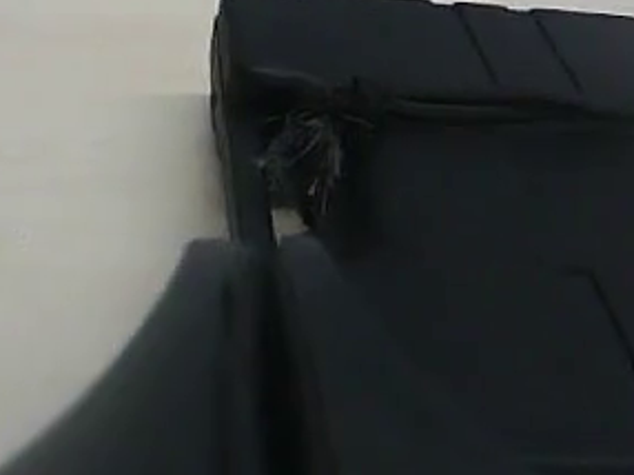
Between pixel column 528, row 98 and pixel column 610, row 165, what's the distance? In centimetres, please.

Best guess: 4 centimetres.

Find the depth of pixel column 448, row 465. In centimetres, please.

Somewhere near 8 centimetres.

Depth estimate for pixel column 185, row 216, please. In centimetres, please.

It's roughly 45 centimetres from the lens.

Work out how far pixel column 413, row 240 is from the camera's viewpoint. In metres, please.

0.37 metres, roughly.

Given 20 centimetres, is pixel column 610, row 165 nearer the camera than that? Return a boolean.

False

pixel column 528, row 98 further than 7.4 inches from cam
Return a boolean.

True

